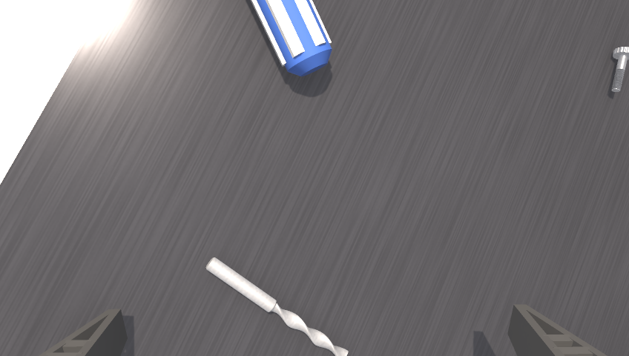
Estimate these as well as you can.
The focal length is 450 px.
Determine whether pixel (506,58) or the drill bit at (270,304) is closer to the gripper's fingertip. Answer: The drill bit at (270,304).
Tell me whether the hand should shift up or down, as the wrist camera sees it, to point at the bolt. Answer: Up.
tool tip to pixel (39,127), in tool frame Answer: Left: 75 mm; up: 48 mm; forward: 22 mm.
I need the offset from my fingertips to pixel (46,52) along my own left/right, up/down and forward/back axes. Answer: Left: 74 mm; up: 66 mm; forward: 32 mm.
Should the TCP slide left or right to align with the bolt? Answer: Right.
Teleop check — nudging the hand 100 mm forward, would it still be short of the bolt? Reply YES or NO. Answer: NO.
